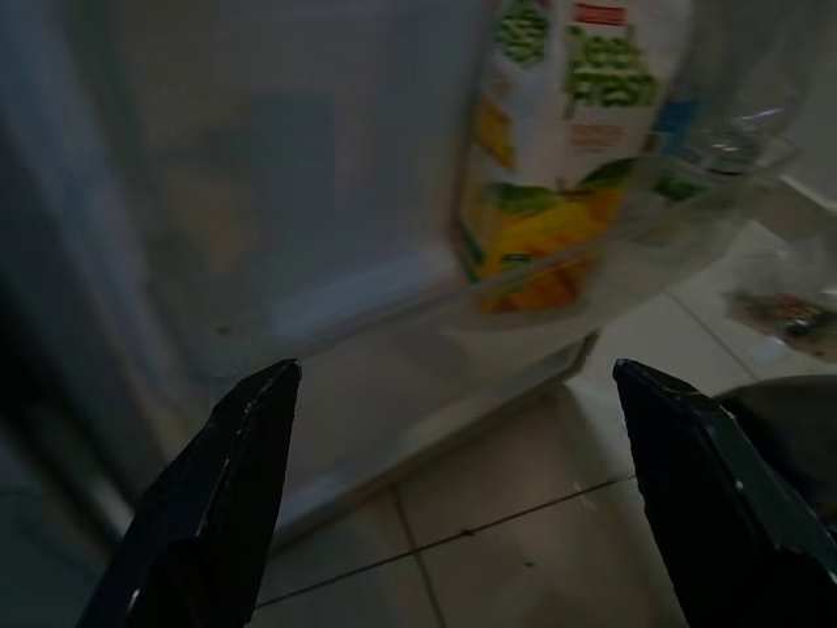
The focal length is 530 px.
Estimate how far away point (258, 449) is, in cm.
8.2
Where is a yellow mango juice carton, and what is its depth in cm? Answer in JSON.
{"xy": [577, 77], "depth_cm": 22.8}
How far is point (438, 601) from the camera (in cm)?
56.5
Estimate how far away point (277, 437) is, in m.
0.095
